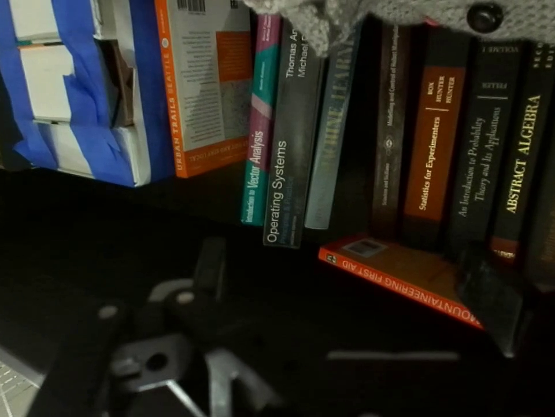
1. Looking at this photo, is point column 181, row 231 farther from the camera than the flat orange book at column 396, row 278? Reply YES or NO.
YES
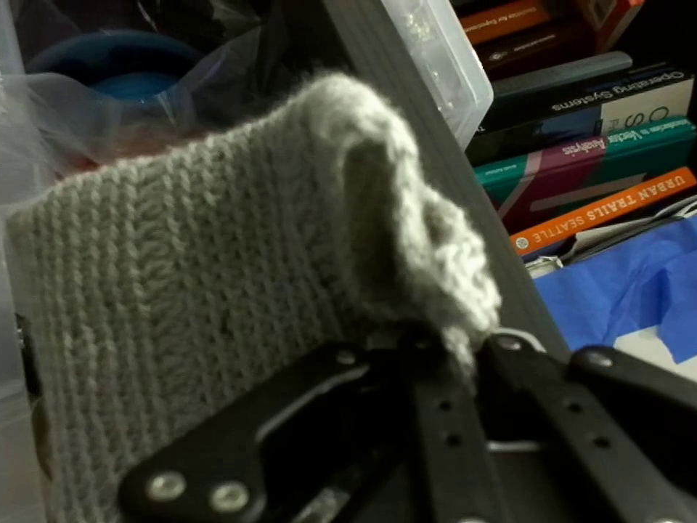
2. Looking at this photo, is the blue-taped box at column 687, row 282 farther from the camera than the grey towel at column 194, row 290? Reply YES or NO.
YES
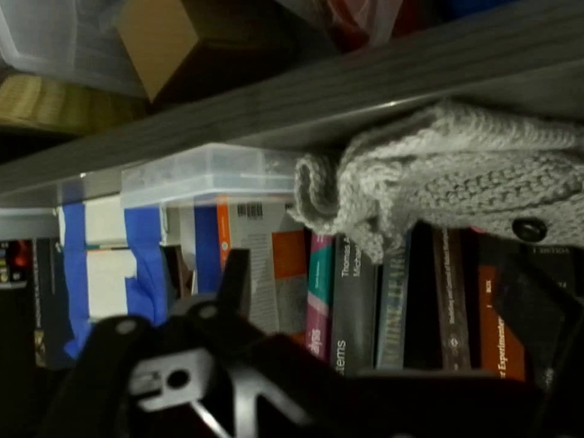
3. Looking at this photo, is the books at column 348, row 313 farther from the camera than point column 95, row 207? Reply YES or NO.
NO
